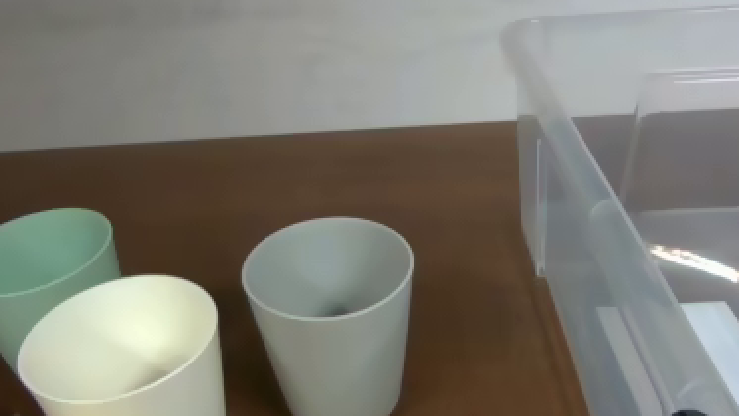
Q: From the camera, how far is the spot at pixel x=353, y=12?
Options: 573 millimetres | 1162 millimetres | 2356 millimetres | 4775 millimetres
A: 573 millimetres
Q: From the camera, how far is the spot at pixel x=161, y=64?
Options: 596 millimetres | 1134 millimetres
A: 596 millimetres
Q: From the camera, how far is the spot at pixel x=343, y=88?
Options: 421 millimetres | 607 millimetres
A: 607 millimetres
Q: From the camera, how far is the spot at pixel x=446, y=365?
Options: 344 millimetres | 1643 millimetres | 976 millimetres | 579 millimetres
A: 344 millimetres
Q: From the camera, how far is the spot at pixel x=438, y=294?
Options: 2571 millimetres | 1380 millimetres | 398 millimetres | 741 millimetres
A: 398 millimetres
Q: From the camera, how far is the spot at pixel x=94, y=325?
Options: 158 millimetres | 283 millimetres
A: 283 millimetres
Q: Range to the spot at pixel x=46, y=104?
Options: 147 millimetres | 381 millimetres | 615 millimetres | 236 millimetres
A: 615 millimetres
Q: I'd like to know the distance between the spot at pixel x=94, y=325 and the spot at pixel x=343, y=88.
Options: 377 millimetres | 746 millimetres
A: 377 millimetres
